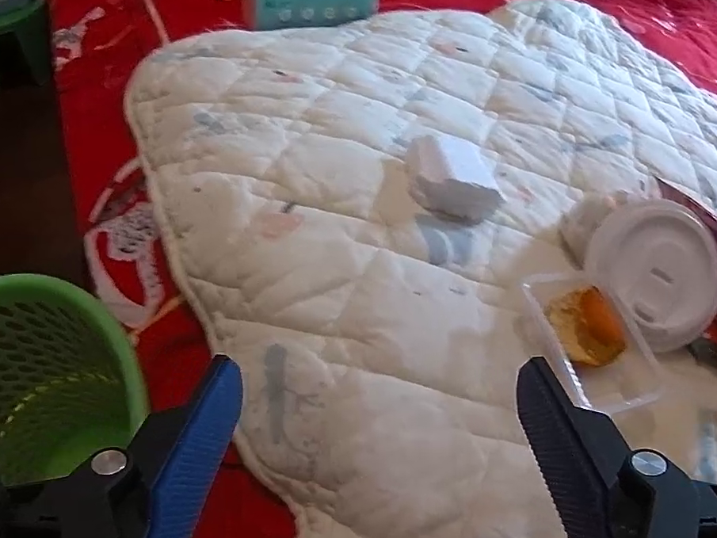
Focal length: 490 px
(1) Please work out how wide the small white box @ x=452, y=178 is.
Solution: approximately 6.8 centimetres
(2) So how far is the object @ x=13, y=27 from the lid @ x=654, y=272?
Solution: approximately 168.0 centimetres
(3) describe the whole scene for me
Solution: A pale quilted mat with faint printed shapes lies over a red patterned cloth, with a small white block-like object on it. On the right are a clear plastic tray holding something orange and yellowish, and a round white lid. A green perforated basket is at the lower left, and two dark gripper fingers reach in from the bottom.
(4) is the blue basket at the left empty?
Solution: The basket is green, and only part of its inside shows.
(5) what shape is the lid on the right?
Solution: round
